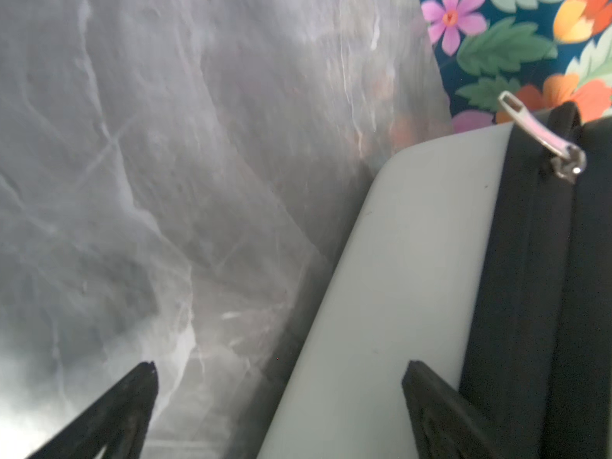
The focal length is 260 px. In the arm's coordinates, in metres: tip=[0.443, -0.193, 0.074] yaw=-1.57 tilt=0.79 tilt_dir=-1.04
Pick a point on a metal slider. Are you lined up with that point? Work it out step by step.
Metal slider: pixel (570, 160)
Spot straight below the gripper: (214, 326)
Offset right in the image ≈ 0.108 m
Offset up in the image ≈ 0.077 m
Image right, in the arm's axes = (cos(yaw), sin(yaw)) = (cos(-1.57), sin(-1.57)) = (0.001, -1.000)
Image up, in the arm's axes = (-sin(yaw), cos(yaw)) = (1.000, 0.001)
Move = offset right × image right + offset up × image up = 0.108 × (0.001, -1.000) + 0.077 × (1.000, 0.001) = (0.077, -0.108) m
Goal = tip + move = (0.443, -0.193) + (0.077, -0.108) = (0.520, -0.301) m
Length of the move = √(0.077² + (-0.108)²) = 0.133 m
Lined up (within 0.02 m)? 0.133 ≥ 0.02, so no
